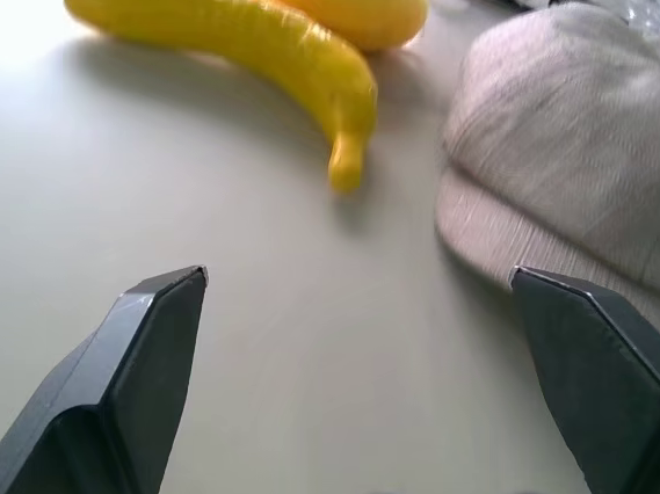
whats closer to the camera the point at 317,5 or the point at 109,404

the point at 109,404

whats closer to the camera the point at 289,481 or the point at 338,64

the point at 289,481

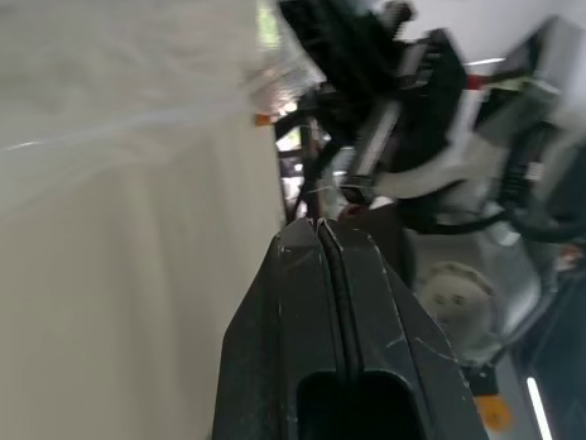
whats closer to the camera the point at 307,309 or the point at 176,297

the point at 307,309

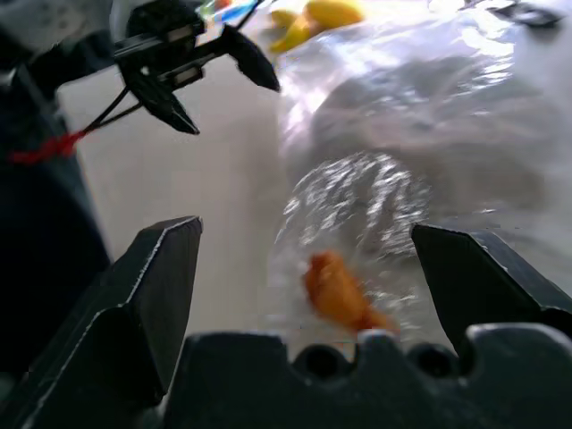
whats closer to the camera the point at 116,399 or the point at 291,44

the point at 116,399

